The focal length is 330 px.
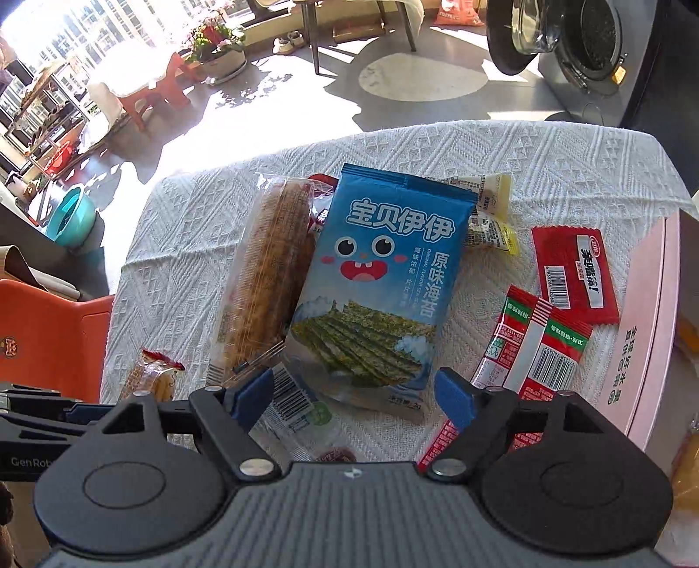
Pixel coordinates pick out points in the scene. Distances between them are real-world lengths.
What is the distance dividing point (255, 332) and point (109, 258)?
144.2 centimetres

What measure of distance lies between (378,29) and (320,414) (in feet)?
6.293

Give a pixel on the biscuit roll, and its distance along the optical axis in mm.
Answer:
[266,280], 200 mm

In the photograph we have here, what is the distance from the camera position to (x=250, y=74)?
4.708 ft

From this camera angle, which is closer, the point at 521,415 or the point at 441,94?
the point at 521,415

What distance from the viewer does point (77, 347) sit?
57.4 centimetres

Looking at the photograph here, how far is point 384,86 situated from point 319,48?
0.621m

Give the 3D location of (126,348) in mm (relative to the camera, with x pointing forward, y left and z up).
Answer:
(253, 218, -52)

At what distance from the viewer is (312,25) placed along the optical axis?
1.106 m

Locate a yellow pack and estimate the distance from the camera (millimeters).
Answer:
[487, 219], 210 millimeters

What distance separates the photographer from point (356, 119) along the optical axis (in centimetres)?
108.4

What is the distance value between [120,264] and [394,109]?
127.1 cm

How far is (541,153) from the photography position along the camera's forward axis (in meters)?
0.238

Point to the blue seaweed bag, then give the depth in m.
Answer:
[380,284], 0.191 m

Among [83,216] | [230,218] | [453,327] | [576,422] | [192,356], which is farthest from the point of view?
[83,216]

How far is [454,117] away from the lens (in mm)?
997

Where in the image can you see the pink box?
[655,323]

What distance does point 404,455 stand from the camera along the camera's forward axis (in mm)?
180

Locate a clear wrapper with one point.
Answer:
(297,406)

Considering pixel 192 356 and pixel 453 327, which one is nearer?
pixel 453 327

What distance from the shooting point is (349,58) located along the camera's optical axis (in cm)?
128.4

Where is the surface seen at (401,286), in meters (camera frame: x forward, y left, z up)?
(0.190, -0.027, 0.005)
